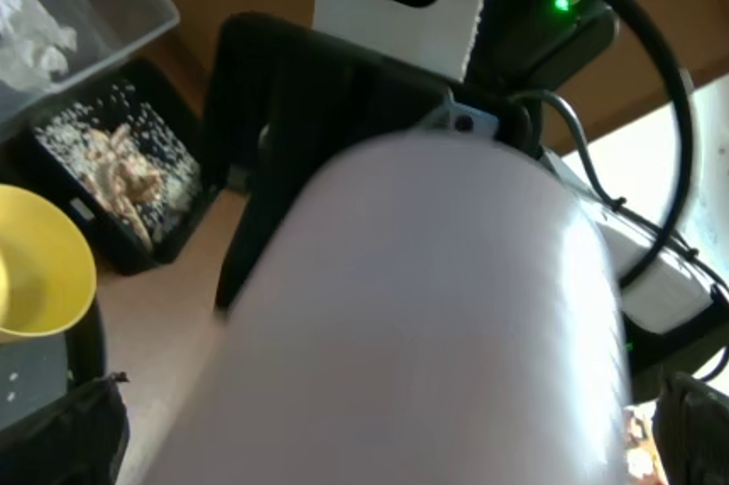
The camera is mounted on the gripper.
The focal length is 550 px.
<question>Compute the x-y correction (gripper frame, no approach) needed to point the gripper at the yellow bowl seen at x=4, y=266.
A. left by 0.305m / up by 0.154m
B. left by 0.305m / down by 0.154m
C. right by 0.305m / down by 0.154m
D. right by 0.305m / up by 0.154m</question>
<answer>B. left by 0.305m / down by 0.154m</answer>
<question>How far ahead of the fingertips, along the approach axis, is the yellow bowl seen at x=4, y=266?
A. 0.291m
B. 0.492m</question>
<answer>A. 0.291m</answer>
